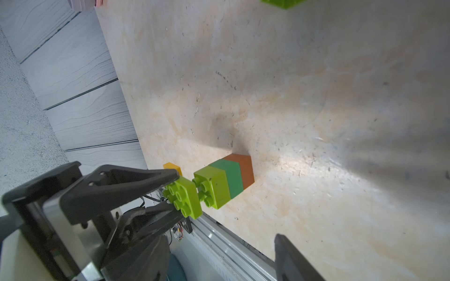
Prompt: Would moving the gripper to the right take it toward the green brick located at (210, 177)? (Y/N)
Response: N

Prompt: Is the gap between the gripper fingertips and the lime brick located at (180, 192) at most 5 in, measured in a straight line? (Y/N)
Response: Y

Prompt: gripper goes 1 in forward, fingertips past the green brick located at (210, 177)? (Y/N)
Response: N

